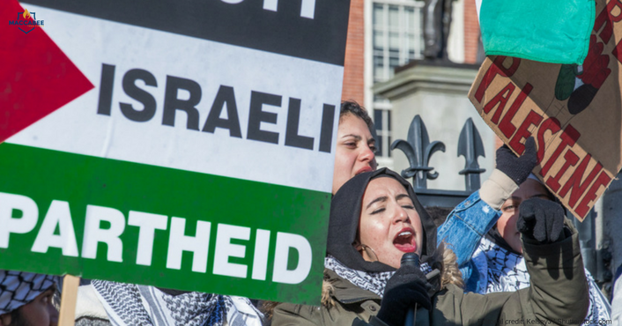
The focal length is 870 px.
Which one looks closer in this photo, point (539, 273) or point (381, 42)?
point (539, 273)

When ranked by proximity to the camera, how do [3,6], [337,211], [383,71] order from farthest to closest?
[383,71] > [337,211] > [3,6]

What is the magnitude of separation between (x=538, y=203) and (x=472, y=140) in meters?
3.07

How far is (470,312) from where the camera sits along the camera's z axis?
2.96 m

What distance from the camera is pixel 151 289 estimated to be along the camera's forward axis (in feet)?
10.6

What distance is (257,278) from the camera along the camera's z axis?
2.48 m

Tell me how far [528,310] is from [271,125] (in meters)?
1.05

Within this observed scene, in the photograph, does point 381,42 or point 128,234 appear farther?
point 381,42

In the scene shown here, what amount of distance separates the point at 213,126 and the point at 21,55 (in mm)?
555

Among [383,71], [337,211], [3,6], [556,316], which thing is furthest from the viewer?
[383,71]

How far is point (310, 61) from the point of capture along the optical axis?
261cm

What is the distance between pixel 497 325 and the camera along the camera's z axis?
2.92 metres

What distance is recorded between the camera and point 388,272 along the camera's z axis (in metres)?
3.12

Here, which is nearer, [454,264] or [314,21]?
[314,21]

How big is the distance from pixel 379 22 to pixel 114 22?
47.9 ft

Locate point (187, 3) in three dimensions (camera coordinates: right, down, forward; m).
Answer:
(-0.36, -0.46, 2.52)

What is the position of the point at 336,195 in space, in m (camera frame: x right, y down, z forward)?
(0.10, 0.13, 3.47)

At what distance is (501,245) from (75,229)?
2.08 metres

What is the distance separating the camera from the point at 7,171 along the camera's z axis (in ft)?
7.53

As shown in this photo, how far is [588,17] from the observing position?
10.6 ft

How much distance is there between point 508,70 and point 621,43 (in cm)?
54

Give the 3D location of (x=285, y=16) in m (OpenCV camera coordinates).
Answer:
(-0.08, -0.44, 2.61)

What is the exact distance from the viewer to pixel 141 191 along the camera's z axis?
2.41 metres
